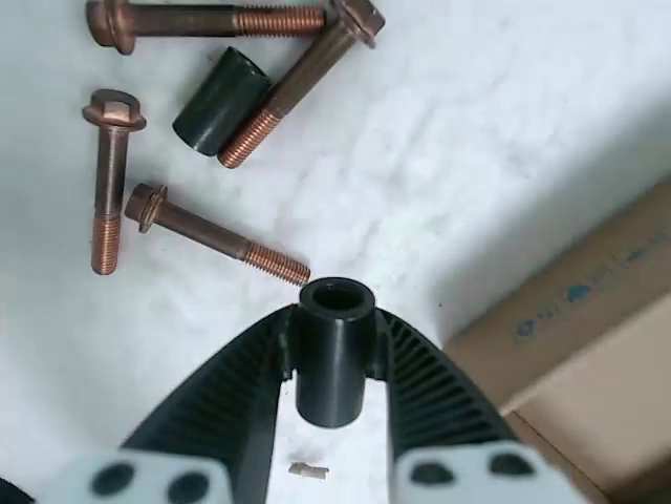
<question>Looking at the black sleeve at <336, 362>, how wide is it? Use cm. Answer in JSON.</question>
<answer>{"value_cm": 2.7}</answer>
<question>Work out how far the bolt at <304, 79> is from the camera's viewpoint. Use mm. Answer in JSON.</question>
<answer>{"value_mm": 152}</answer>
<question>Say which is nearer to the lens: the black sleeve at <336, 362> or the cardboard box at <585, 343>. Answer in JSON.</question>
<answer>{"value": "black sleeve"}</answer>
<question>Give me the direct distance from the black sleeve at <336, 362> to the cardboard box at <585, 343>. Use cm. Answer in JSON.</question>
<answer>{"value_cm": 8.7}</answer>
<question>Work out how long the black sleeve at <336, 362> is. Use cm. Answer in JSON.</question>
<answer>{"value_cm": 4.2}</answer>
